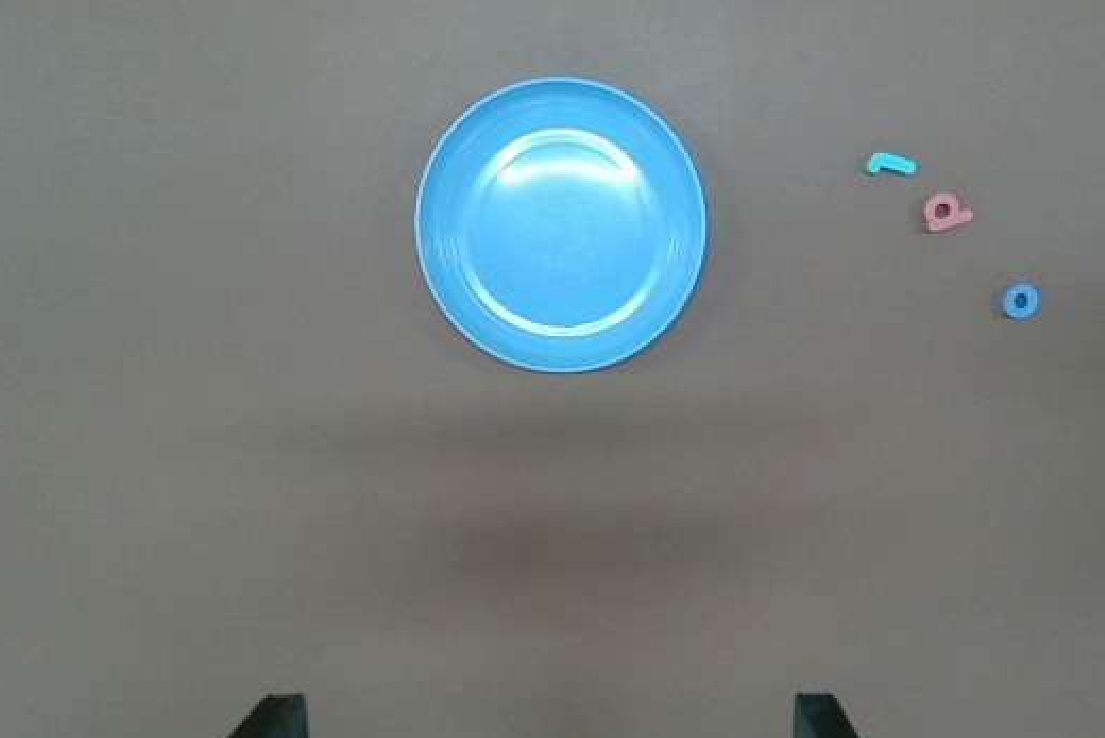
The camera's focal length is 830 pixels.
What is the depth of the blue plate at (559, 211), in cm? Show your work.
Actual size ≈ 19.8 cm
Opposite edges: (457, 122), (663, 328)
Size in the image = √((663 - 457)² + (328 - 122)²) = 291 px
Distance from the camera = focal length · actual size / size in the image = 830 · 19.8 / 291 = 56.5 cm
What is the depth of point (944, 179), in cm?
58.4
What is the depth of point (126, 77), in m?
0.557
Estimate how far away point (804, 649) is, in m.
0.657
